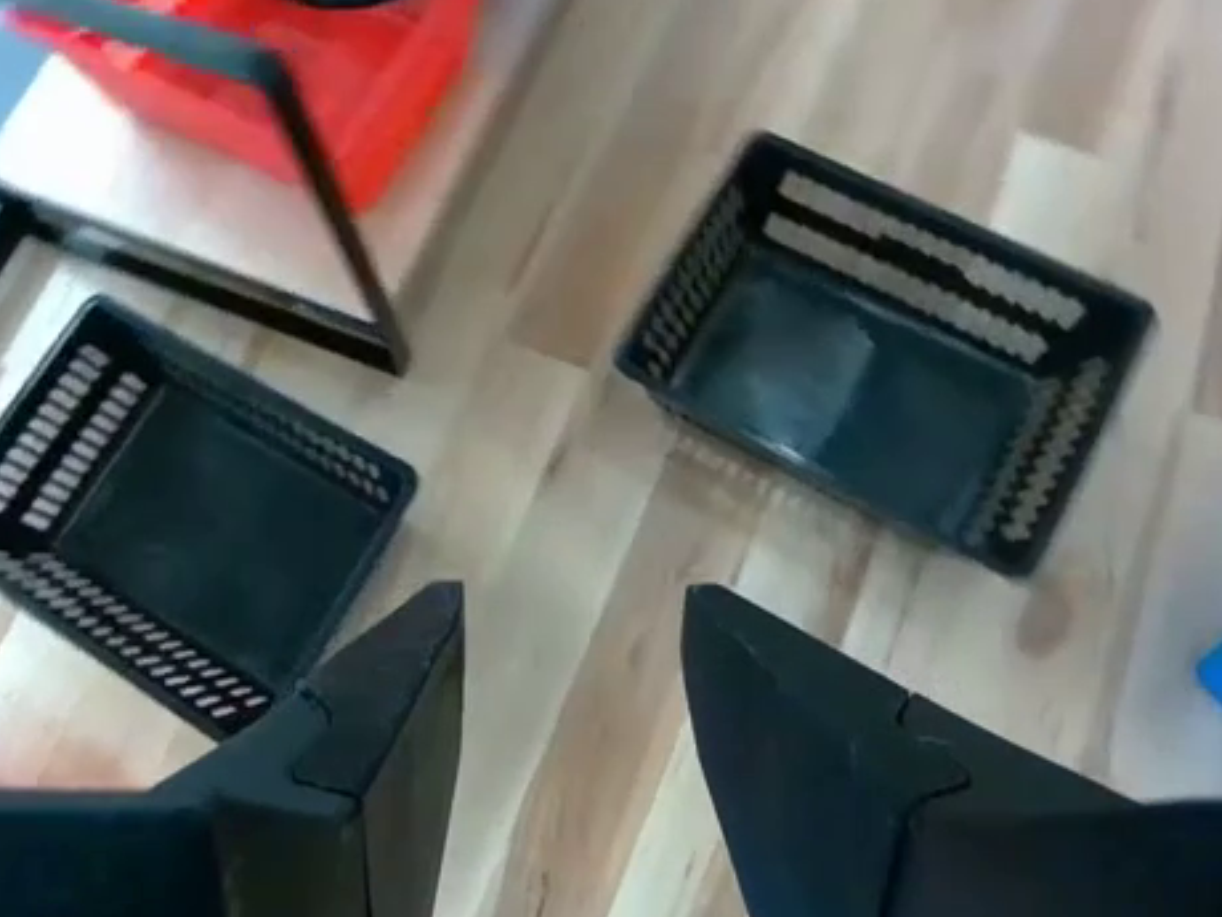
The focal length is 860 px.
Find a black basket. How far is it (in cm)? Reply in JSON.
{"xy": [872, 344], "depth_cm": 36.1}
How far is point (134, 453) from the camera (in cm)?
37.6
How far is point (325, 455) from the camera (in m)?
0.345
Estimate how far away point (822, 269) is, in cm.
36.6
